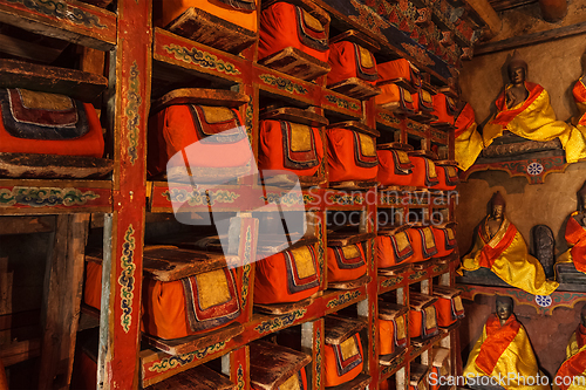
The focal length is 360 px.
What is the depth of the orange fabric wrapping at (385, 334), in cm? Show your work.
Edges: (386, 320), (387, 354)
Actual span ≈ 33.5 cm
Span in the image = √((387 − 386)² + (354 − 320)²) = 34 px
Depth = focal length × actual span ÷ span in the image = 360 × 33.5 ÷ 34 = 354.7 cm
